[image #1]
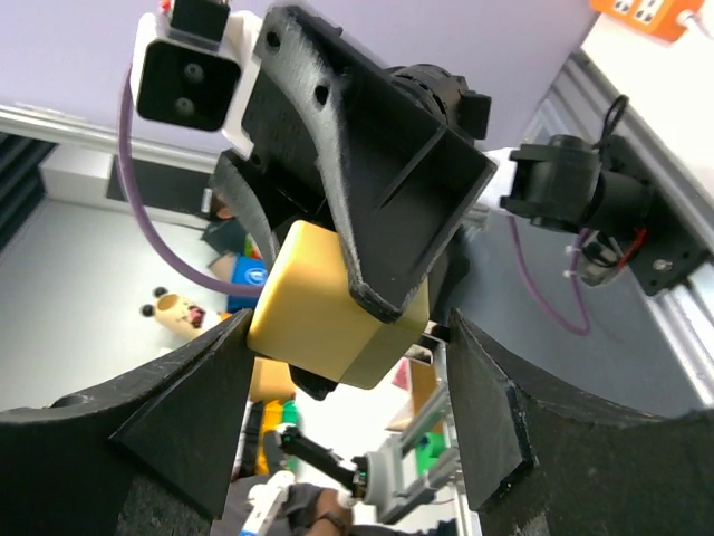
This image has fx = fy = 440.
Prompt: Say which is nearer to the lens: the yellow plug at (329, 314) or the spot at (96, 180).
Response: The yellow plug at (329, 314) is in front.

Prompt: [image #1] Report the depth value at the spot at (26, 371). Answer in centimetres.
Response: About 223.6 centimeters.

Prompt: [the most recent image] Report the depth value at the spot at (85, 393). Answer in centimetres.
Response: 8.0 centimeters from the camera.

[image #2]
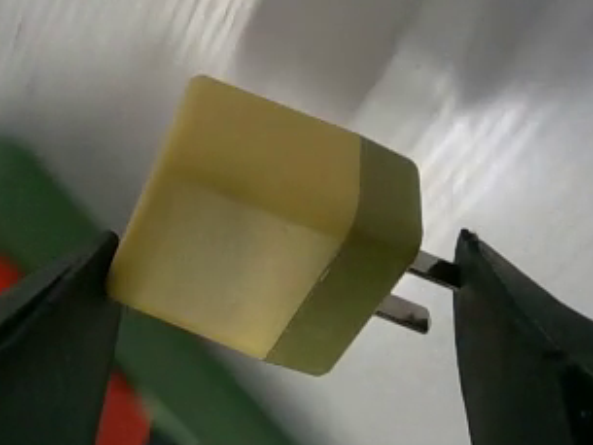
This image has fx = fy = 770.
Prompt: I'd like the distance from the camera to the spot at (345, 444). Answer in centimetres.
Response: It's 24.1 centimeters away.

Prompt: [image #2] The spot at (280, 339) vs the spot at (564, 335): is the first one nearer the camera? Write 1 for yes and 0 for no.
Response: 0

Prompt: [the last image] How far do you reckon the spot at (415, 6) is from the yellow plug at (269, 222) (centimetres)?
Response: The distance is about 6.2 centimeters.

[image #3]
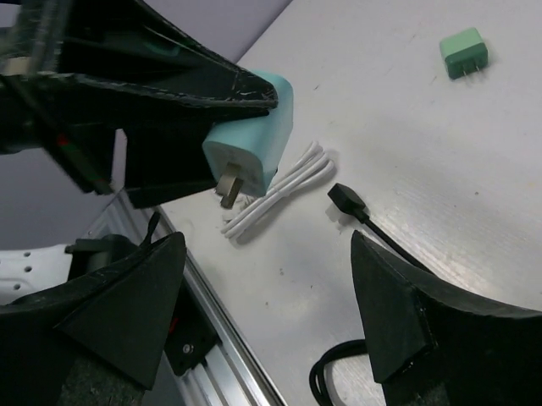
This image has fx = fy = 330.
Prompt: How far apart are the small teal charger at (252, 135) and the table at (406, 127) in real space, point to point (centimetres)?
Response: The distance is about 31.4 centimeters.

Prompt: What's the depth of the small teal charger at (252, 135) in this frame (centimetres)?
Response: Roughly 13.4 centimeters.

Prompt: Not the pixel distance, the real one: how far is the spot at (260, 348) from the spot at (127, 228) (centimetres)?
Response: It comes to 35.0 centimeters.

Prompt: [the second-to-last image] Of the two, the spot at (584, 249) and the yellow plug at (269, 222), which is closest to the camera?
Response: The yellow plug at (269, 222) is in front.

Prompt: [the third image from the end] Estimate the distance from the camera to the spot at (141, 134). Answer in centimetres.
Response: Its depth is about 69.6 centimeters.

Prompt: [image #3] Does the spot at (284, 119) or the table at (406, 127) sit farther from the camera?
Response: The table at (406, 127) is the farther one.

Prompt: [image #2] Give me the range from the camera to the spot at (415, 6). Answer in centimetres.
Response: 15.3 centimeters from the camera.

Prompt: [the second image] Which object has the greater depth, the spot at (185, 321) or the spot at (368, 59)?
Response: The spot at (368, 59) is deeper.

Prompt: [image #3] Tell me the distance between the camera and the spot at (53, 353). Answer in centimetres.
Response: The camera is 6.4 centimeters from the spot at (53, 353).

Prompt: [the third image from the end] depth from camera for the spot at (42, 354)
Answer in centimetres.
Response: Looks like 229.6 centimeters.

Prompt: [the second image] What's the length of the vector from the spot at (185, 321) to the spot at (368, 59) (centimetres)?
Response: Looks like 6.8 centimeters.

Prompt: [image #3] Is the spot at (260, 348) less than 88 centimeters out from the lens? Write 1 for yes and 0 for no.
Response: 1

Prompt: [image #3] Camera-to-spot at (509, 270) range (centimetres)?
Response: I'd say 28.3 centimeters.

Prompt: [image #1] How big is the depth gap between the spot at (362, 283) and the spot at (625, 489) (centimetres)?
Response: The spot at (362, 283) sits 6.2 centimeters further back.

